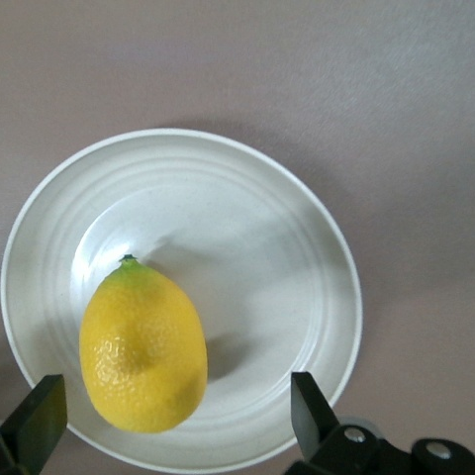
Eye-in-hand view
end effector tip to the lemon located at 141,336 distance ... 1.0 in
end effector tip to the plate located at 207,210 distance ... 3.6 in
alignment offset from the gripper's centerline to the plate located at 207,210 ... right 0.5 in; up 2.7 in
